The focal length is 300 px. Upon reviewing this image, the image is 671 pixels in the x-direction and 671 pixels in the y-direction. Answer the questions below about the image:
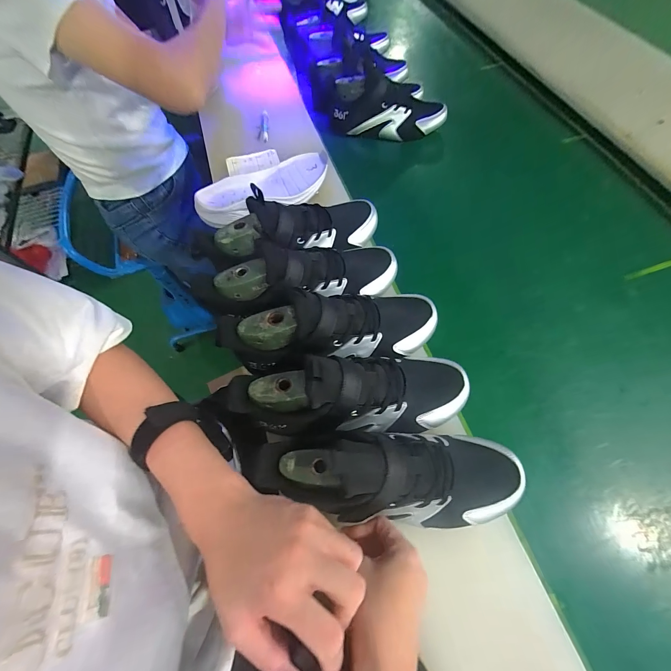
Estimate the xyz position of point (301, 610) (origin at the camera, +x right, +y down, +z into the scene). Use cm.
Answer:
(-2.1, 17.3, 19.0)

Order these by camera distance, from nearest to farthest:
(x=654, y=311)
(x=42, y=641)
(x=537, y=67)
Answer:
1. (x=42, y=641)
2. (x=654, y=311)
3. (x=537, y=67)

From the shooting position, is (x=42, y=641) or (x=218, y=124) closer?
(x=42, y=641)

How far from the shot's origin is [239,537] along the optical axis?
0.220 metres

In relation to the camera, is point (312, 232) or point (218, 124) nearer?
point (312, 232)

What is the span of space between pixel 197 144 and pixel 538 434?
1.289 metres

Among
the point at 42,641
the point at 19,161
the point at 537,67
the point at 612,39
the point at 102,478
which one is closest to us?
the point at 42,641

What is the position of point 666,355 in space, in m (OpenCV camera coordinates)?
(0.482, 0.029, 0.443)

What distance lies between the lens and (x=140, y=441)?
0.272 metres

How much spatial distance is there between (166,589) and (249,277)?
1.003ft

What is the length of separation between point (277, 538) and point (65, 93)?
0.766 meters

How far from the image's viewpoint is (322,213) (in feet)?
1.530

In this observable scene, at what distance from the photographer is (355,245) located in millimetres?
475

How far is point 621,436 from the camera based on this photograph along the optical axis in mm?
402

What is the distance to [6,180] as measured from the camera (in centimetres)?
124.3

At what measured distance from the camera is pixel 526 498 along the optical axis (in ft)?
1.250

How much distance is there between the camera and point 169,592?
248 millimetres

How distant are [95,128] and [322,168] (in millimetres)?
457

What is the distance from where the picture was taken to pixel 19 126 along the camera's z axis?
1430 mm

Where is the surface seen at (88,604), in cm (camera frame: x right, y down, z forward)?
(-16.5, 17.9, 20.3)

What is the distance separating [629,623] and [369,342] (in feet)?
1.344

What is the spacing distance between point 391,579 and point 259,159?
698 mm

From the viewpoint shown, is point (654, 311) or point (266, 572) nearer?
point (266, 572)
